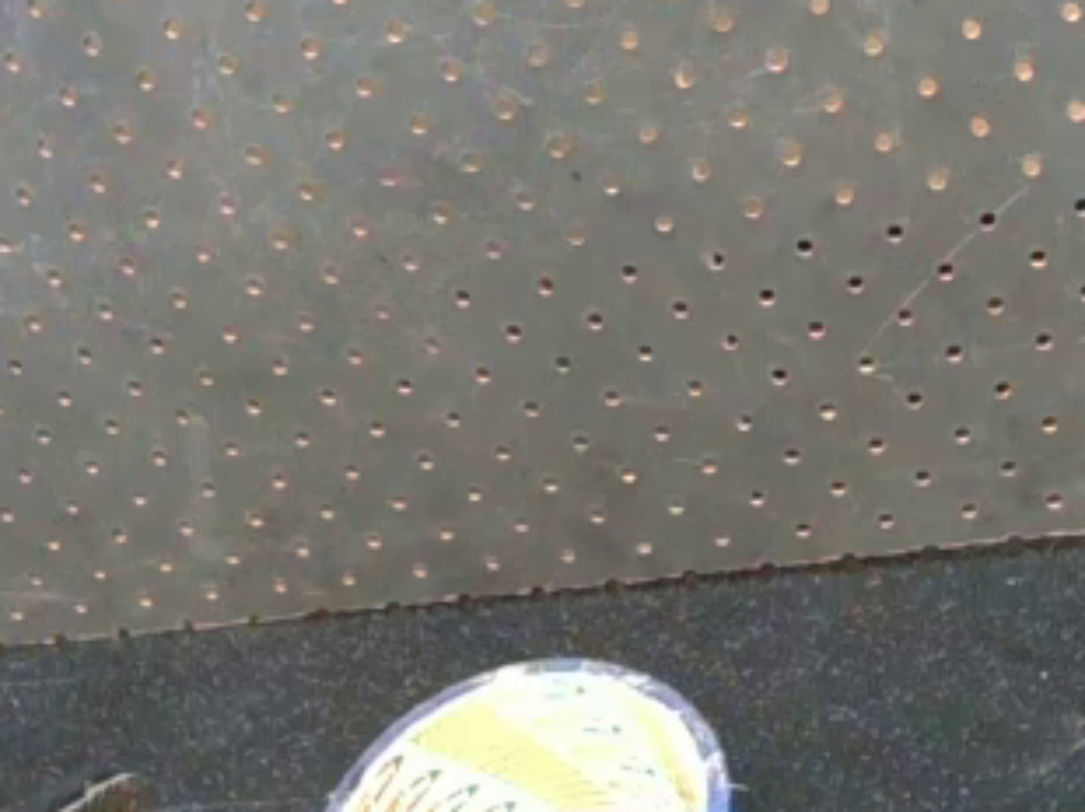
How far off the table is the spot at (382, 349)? 0.090 metres
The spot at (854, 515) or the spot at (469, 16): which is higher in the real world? the spot at (469, 16)
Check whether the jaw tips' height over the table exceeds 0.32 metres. no
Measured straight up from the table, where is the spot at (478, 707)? 0.043 metres
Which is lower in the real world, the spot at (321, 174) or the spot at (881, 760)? the spot at (881, 760)
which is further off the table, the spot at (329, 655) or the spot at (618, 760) the spot at (618, 760)
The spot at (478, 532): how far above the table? 0.024 metres
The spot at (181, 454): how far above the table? 0.064 metres
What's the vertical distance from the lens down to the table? 0.229 metres
